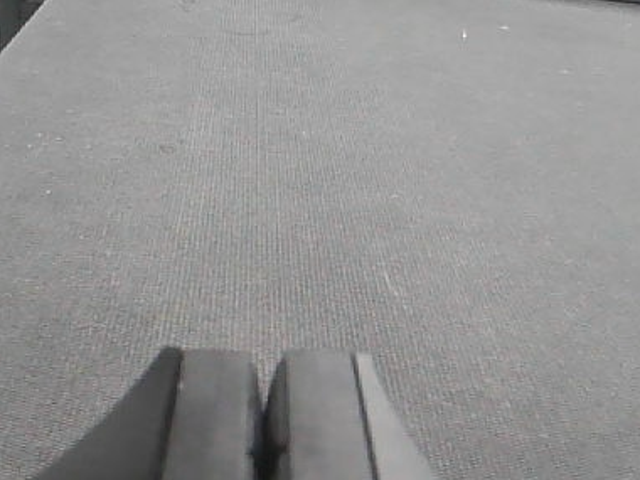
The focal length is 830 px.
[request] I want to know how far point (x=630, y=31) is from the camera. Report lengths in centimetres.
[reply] Approx. 85.6 centimetres
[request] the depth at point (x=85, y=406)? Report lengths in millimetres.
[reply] Approx. 281 millimetres
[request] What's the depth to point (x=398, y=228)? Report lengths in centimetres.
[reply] Approx. 43.3 centimetres
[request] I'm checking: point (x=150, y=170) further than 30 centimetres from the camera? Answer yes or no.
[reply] Yes
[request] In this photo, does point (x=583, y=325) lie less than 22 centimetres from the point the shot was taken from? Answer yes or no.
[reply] No
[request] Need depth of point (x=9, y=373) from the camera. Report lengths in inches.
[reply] Approx. 11.3 inches
